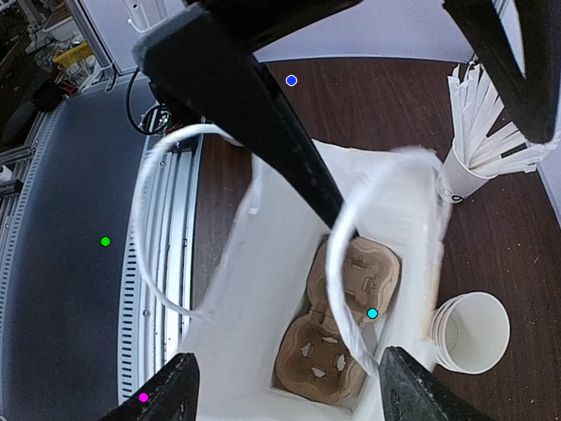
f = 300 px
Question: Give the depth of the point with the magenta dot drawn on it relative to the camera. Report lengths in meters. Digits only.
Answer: 0.061

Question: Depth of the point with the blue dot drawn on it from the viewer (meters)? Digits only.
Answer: 0.606

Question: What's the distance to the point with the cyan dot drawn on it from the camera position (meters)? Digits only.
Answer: 0.350

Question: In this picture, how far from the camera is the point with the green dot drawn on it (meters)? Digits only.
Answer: 0.466

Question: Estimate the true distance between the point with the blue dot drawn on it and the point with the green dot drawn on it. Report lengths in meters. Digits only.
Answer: 0.496

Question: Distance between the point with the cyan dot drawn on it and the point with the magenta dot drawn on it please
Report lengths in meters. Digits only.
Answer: 0.336

